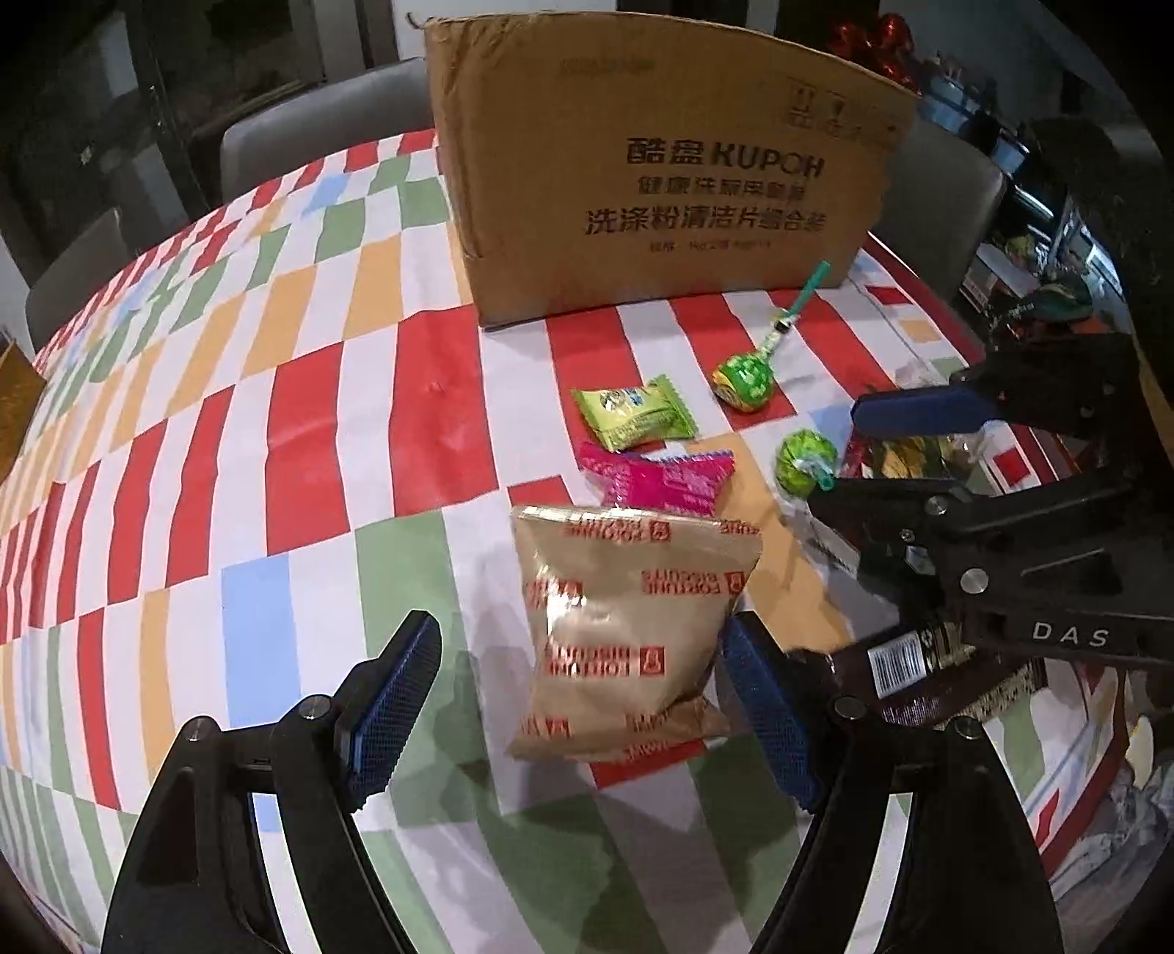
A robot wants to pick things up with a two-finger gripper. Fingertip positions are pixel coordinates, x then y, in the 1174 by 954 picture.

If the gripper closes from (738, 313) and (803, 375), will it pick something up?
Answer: Yes

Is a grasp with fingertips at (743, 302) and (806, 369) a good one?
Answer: Yes

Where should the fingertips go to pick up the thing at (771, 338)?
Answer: [[751, 315], [796, 358]]

